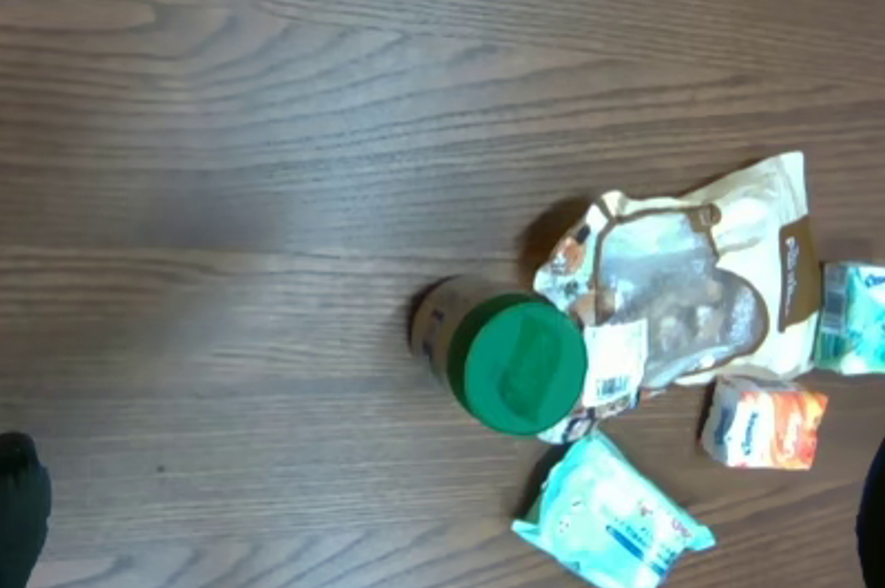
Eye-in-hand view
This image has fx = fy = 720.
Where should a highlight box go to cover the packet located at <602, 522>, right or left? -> Right.
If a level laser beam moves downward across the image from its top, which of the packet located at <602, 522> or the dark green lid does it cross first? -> The dark green lid.
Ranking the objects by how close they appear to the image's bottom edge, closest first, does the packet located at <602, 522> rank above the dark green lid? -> Yes.
